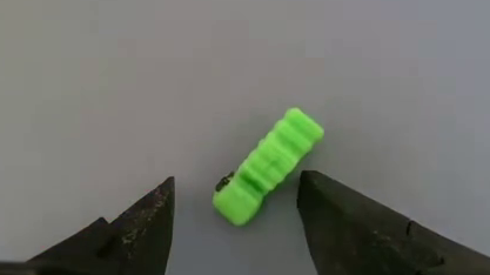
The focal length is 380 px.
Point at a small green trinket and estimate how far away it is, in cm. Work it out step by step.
Location: (269, 166)
Edge pixels: (223, 215), (311, 118)
Apparent size = sqrt((311 - 223)**2 + (215 - 118)**2) = 131 px
True size ~ 3.5 cm
Distance = focal length * true size / apparent size = 380 * 3.5 / 131 = 10.2 cm
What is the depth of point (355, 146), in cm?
11.2
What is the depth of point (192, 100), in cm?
11.9
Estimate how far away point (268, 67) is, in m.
0.119
